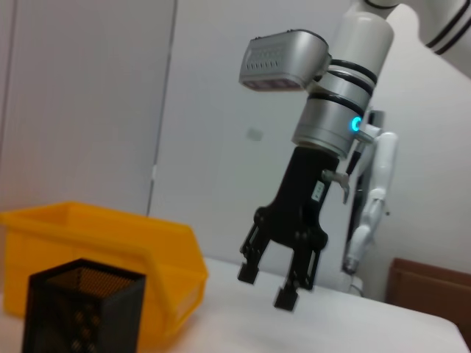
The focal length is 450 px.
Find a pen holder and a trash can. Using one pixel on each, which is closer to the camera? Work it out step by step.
Pen holder: at (77, 309), depth ≈ 35.2 cm
Trash can: at (111, 243), depth ≈ 47.4 cm
Comparison: 35.2 < 47.4
Closer to the camera: pen holder
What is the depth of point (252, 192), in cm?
88.4
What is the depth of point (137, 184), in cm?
88.6
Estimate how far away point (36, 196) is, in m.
0.621
